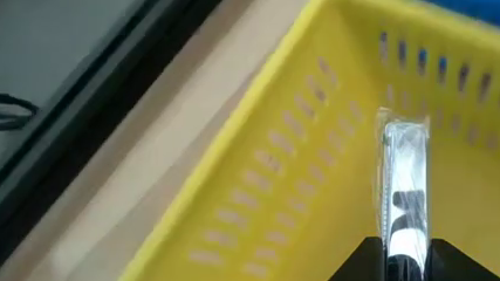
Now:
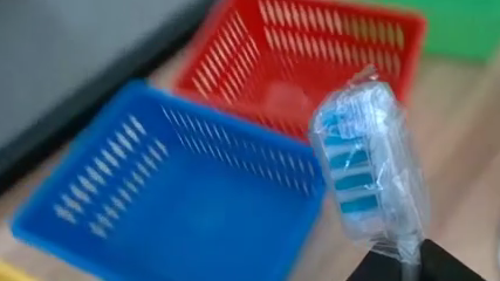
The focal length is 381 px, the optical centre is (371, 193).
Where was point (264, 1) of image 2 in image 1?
out of view
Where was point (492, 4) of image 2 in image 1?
out of view
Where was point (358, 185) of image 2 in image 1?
moved
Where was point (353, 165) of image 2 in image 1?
moved
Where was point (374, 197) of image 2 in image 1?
moved
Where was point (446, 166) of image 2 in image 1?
out of view
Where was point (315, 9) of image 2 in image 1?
out of view
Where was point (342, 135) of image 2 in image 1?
moved
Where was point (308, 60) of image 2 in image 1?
out of view
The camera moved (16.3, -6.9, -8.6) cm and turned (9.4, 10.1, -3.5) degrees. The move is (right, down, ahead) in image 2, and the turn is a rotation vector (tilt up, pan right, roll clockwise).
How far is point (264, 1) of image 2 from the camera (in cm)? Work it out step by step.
Match in image 1: out of view, so can't triangulate
Depth ≈ 29.3 cm
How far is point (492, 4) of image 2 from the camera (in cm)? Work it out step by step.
Match in image 1: out of view, so can't triangulate
Depth ≈ 28.9 cm
